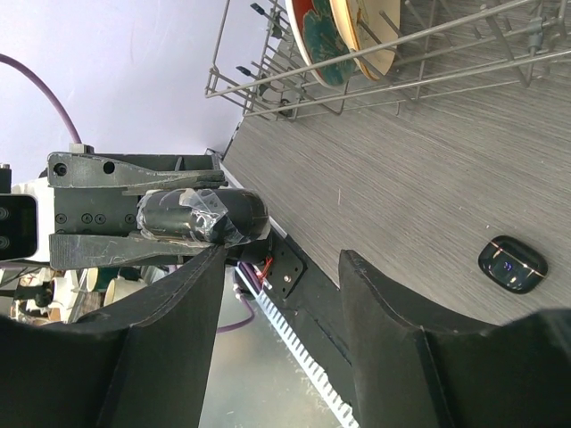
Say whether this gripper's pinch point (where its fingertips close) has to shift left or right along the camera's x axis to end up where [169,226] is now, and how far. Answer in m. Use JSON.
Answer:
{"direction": "left", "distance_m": 0.047}

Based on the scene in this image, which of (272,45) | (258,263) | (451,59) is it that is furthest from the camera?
(272,45)

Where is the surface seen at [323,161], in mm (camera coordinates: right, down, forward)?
(55, -79, 532)

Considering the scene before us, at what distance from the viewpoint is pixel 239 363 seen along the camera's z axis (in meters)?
0.592

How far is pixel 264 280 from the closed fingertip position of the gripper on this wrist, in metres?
0.440

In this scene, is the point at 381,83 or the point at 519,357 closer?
the point at 519,357

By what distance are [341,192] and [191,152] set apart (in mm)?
412

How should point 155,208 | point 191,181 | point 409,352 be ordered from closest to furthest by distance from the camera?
point 409,352
point 155,208
point 191,181

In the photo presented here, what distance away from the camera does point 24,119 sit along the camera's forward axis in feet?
1.905

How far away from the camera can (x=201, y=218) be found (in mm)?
141

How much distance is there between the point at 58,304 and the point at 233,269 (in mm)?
1019

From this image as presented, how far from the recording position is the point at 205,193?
0.478 feet

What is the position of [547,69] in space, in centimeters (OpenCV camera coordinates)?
(25.5, -14.1, 33.9)

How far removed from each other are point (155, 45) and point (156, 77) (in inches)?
2.20

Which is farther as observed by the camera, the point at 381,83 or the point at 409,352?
the point at 381,83

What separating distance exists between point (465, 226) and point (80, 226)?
35.5 cm

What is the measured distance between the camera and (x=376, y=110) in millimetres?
476

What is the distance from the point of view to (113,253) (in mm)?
199

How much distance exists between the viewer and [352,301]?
115 millimetres

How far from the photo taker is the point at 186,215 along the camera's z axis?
5.69 inches

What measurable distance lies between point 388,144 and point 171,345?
0.425 meters

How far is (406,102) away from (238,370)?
49.3cm

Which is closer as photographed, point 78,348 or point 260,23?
point 78,348

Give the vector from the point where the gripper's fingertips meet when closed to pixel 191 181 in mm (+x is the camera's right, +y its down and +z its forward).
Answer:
(-46, -34, 28)

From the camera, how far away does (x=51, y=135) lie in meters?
0.615

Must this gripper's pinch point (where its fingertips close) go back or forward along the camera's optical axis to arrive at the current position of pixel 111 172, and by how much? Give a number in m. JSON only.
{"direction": "forward", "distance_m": 0.052}

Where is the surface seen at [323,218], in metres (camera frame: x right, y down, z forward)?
(0.054, 0.006, 0.514)
